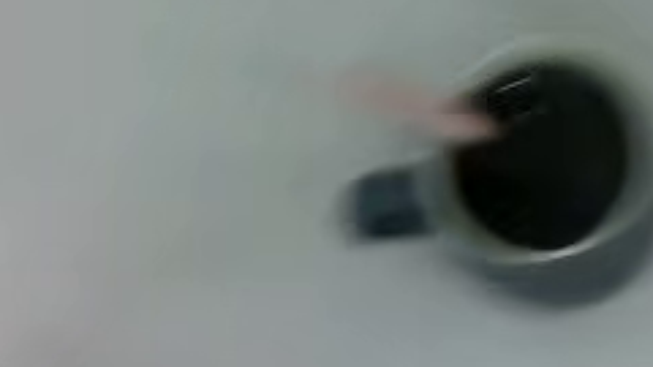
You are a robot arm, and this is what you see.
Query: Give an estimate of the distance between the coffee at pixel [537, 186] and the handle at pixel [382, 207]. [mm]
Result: 77 mm.
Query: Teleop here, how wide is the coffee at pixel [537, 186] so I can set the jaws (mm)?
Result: 52 mm.
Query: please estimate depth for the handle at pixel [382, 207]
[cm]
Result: 65.2 cm.
